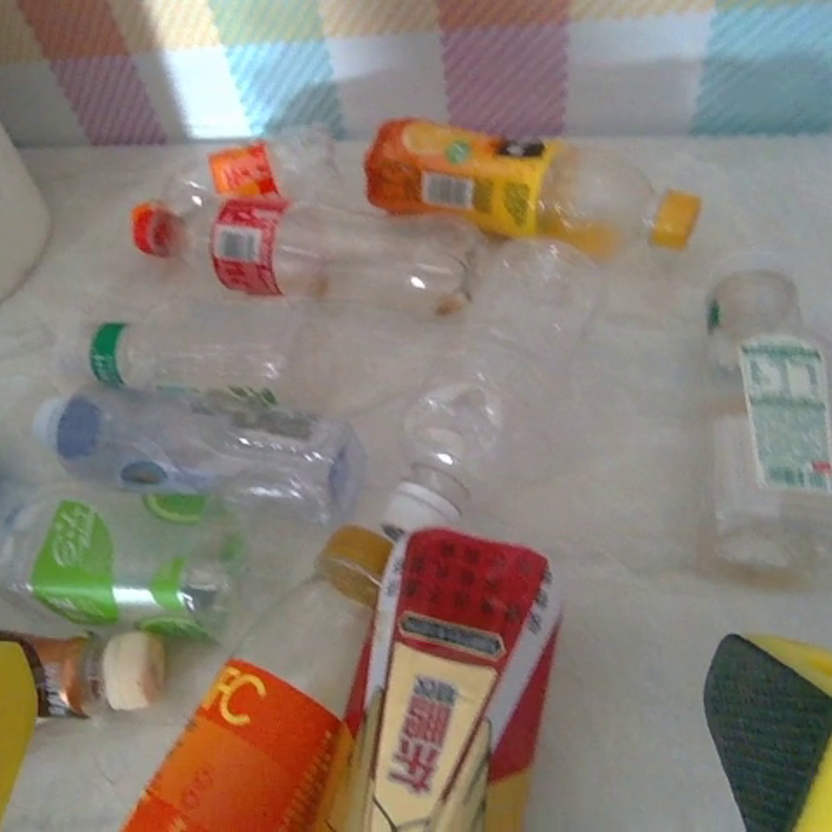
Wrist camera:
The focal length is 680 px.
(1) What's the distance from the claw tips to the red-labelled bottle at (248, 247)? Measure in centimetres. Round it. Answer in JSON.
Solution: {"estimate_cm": 35}
